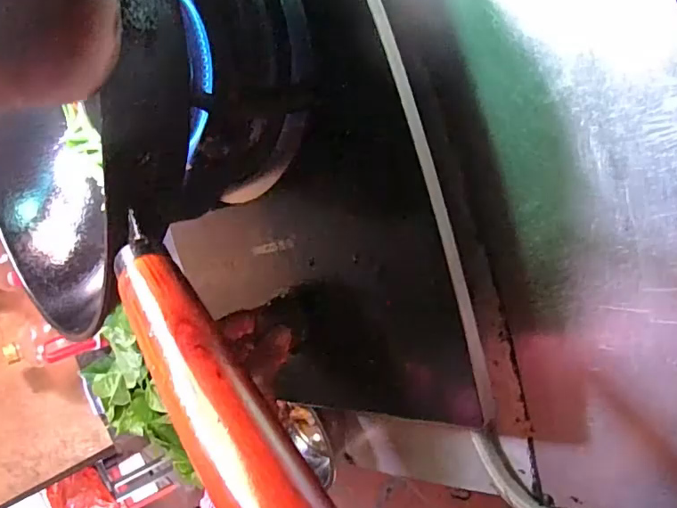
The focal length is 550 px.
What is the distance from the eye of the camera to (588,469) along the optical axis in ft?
1.24

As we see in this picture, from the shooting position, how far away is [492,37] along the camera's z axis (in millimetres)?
343

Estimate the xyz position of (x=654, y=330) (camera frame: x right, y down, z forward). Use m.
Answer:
(0.205, 0.043, 0.311)

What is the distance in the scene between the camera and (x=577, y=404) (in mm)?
370

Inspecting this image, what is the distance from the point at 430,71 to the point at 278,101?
0.387 feet

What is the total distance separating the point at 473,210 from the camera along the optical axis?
404mm

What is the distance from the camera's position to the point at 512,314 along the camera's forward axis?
398 millimetres

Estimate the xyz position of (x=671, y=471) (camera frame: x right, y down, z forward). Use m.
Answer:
(0.243, 0.147, 0.319)

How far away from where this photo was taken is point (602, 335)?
1.126ft

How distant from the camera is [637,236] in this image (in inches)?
12.10

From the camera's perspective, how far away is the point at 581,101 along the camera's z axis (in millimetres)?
310

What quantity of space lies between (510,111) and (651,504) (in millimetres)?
311

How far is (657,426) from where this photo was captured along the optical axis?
0.32 meters

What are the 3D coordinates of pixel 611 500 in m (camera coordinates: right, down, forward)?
(0.221, 0.189, 0.365)
